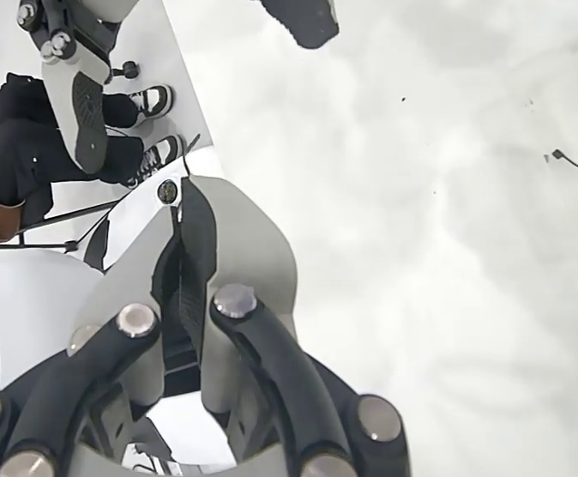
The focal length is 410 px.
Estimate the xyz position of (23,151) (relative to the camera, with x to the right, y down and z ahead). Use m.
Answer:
(-0.629, -0.197, 0.888)

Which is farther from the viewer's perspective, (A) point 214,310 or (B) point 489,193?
(B) point 489,193

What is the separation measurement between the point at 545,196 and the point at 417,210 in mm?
67

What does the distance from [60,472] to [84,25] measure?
15.7 cm

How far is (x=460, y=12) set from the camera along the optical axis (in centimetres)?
24.8

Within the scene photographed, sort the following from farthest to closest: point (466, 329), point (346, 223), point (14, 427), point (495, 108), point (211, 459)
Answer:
1. point (211, 459)
2. point (346, 223)
3. point (466, 329)
4. point (495, 108)
5. point (14, 427)

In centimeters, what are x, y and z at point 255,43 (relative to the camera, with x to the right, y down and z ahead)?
(-2.5, -16.0, 33.1)

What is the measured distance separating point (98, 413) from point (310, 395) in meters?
0.035

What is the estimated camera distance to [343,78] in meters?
0.295

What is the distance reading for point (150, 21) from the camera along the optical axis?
46.22 inches

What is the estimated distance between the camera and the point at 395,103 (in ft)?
0.912

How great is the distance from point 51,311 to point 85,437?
424 mm

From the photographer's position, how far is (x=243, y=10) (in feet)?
1.089

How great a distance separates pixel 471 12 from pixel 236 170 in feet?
0.667

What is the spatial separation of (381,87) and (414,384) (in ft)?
0.628

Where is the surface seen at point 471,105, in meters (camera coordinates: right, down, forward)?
(0.105, -0.076, 0.255)

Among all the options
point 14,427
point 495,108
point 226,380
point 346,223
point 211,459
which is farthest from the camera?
point 211,459

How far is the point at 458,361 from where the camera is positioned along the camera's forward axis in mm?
282

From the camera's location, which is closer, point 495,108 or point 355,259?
point 495,108

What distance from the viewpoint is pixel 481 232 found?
0.264m

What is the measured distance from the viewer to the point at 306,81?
12.21 inches

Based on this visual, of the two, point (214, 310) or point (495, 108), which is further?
point (495, 108)

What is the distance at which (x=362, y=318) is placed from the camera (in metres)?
0.314
